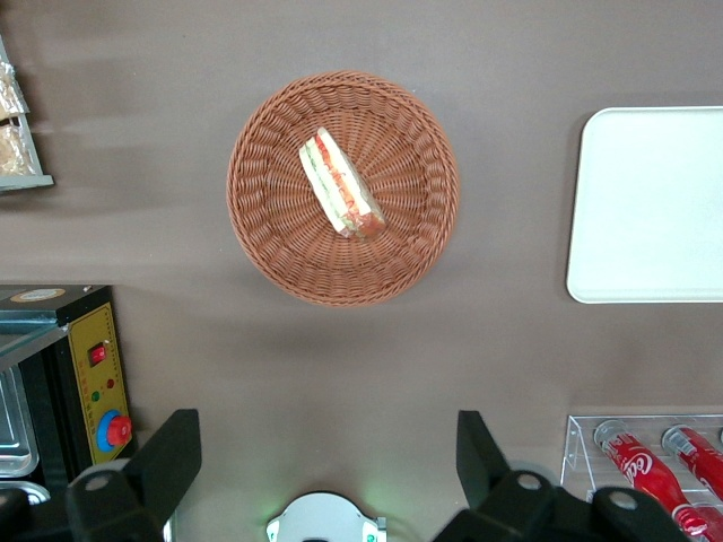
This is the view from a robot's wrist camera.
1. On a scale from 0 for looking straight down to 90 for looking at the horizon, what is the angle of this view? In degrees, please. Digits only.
14
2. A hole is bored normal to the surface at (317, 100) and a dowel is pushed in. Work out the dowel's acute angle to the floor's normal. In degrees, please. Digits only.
60
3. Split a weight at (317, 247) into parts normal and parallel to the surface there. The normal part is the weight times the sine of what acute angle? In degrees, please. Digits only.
84
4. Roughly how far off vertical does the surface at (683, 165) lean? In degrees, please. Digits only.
90
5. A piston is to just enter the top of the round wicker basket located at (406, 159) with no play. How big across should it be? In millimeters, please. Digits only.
274
